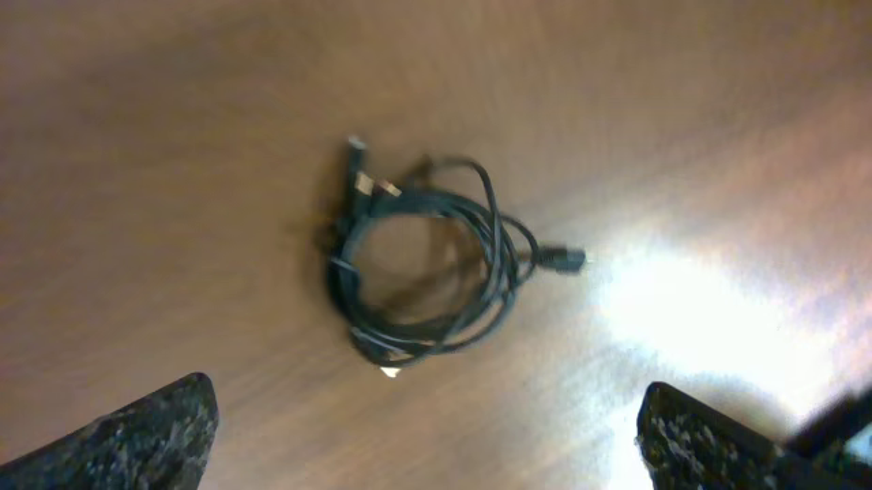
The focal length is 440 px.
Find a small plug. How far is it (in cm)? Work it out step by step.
Position in the image: (562, 259)
Opposite edges: (537, 259), (585, 259)
Span in the image = 585 - 537 = 48 px
Real span: about 4.2 cm
Depth = focal length * real span / span in the image = 440 * 4.2 / 48 = 38.5 cm
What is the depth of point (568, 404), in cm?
39.5
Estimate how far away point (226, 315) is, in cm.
32.2
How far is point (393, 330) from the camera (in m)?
0.335
